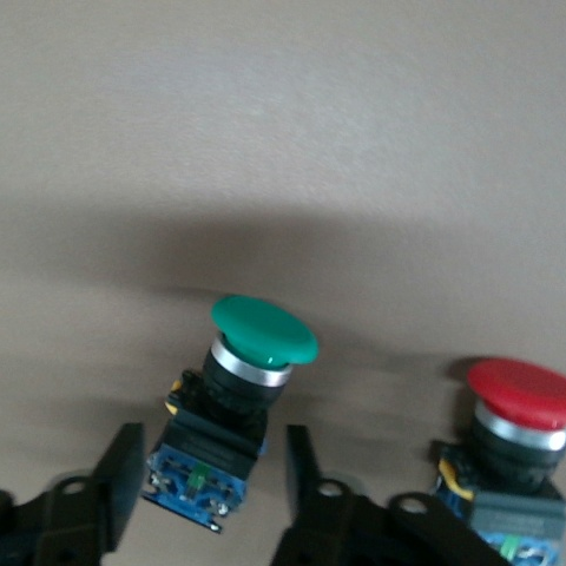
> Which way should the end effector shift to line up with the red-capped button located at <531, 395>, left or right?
right
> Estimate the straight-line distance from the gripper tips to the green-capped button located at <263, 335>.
around 0.049 metres
